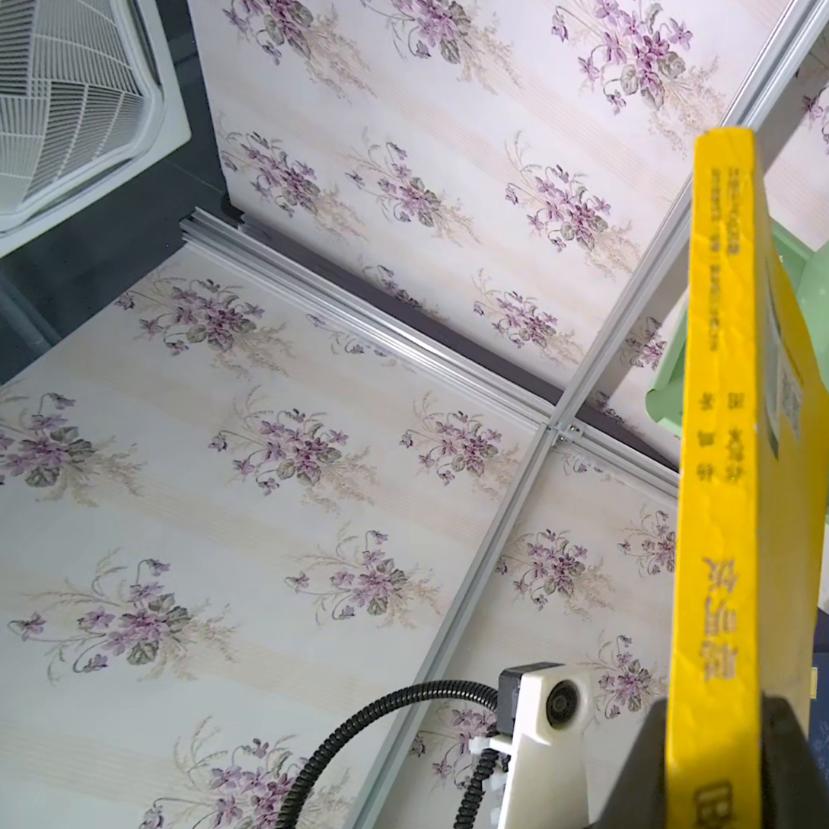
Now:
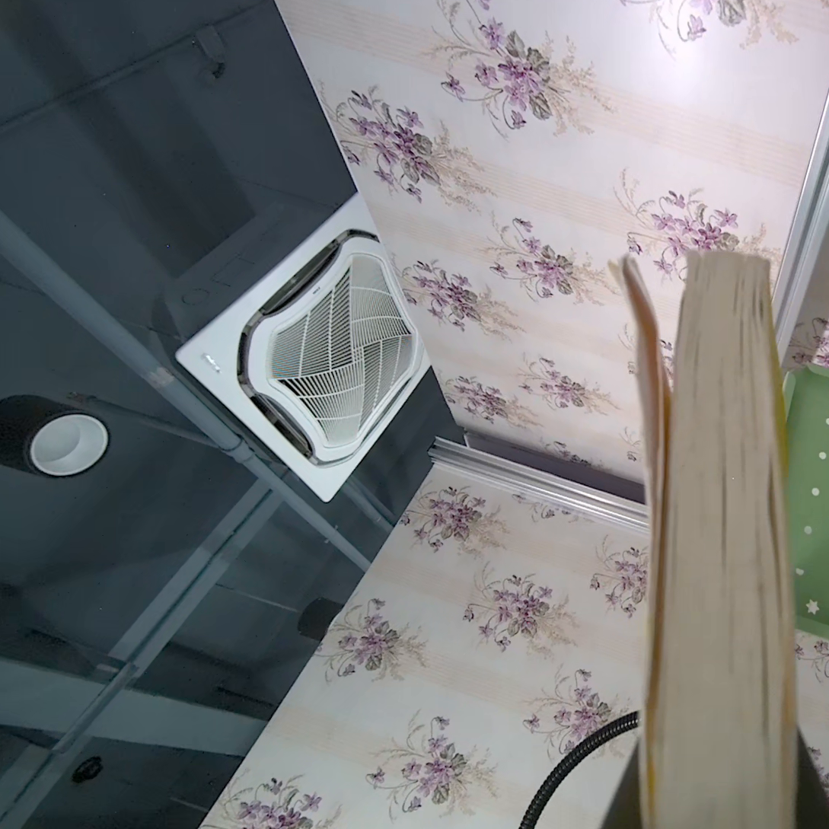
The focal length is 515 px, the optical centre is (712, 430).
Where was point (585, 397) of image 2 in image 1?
[438, 215]
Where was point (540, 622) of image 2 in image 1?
[325, 470]
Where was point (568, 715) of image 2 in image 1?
[350, 578]
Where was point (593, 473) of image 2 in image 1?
[423, 318]
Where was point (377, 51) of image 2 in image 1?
out of view
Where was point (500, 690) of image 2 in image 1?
[257, 539]
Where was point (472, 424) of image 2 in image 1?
[257, 209]
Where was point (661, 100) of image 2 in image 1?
out of view
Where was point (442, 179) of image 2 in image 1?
out of view
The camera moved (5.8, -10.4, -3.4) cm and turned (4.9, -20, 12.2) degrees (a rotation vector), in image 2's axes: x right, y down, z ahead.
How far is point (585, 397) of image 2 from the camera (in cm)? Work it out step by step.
Match in image 1: (438, 215)
Lens distortion: small, but non-square pixels can throw off triangulation
Depth by eye: about 86.5 cm
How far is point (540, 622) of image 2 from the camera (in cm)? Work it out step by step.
Match in image 1: (325, 470)
Lens distortion: small, but non-square pixels can throw off triangulation
Depth by eye: about 87.6 cm
